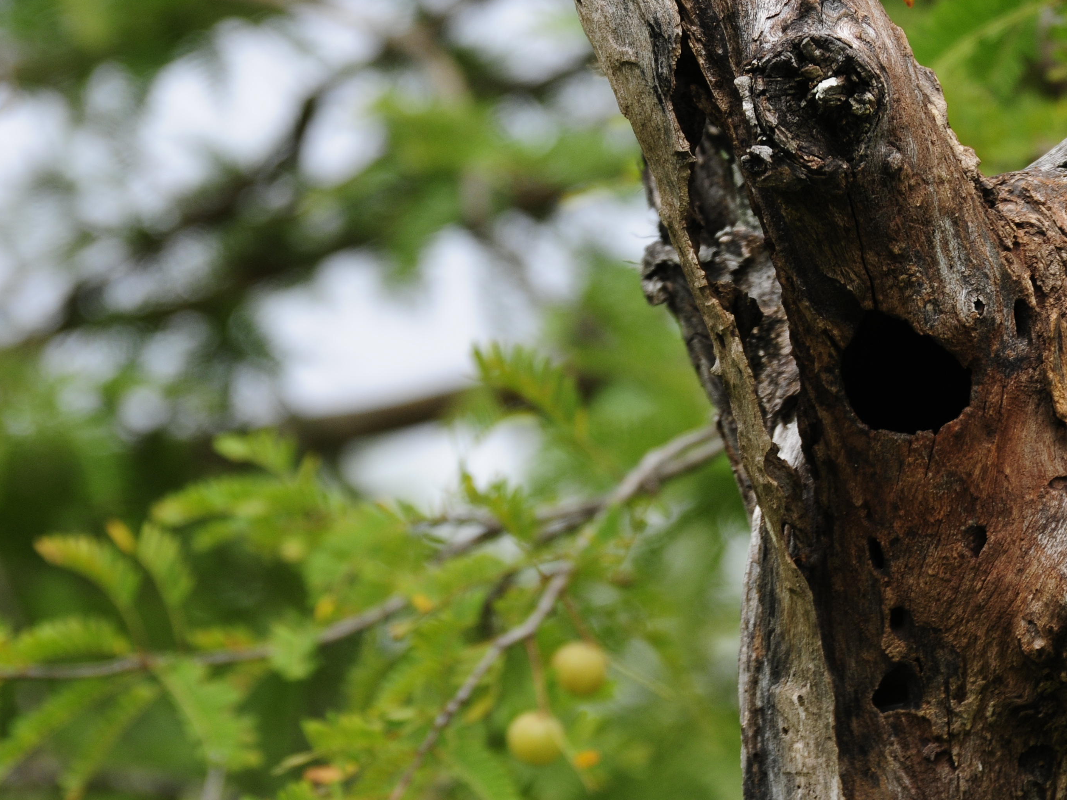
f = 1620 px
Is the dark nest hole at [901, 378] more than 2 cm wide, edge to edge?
yes

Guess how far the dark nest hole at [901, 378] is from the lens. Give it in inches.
Looks like 20.9 in.

